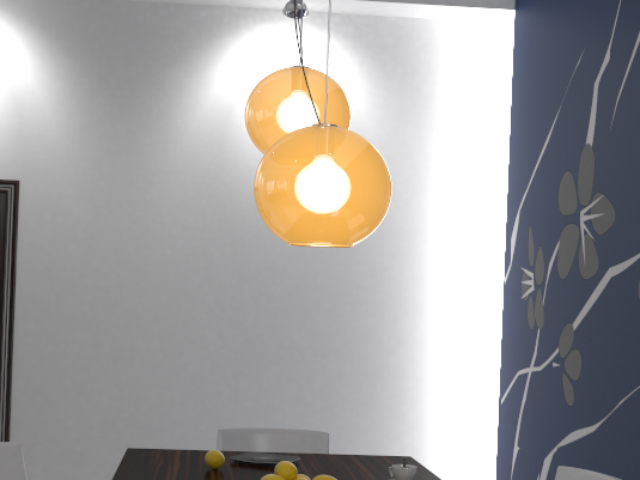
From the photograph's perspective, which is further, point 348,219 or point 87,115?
point 87,115

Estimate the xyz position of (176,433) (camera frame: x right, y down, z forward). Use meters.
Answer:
(-0.89, 1.20, 6.49)

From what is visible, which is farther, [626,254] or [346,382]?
[346,382]

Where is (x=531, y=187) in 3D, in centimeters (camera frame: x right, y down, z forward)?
(118, -29, 603)

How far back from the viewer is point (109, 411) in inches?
254

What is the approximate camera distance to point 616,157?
4821 millimetres

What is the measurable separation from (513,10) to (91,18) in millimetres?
2577

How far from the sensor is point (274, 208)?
2.66 meters

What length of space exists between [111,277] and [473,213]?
2.30 meters

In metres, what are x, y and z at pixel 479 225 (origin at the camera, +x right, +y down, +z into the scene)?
(1.00, -0.09, 6.78)

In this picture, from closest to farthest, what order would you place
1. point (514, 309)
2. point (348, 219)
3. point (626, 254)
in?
1. point (348, 219)
2. point (626, 254)
3. point (514, 309)

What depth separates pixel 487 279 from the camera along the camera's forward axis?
6768mm

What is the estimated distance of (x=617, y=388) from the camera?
464 centimetres

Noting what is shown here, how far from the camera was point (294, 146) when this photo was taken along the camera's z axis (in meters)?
2.65

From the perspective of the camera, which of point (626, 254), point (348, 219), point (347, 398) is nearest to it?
point (348, 219)

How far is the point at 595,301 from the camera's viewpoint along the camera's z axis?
16.3 ft

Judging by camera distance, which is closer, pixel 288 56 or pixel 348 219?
pixel 348 219

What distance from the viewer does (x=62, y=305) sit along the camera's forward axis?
6.46 m

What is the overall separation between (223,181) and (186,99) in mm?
552

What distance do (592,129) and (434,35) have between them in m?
1.93

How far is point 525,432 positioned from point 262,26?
2940 mm

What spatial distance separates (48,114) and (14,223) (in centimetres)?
70

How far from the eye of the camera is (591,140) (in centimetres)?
514
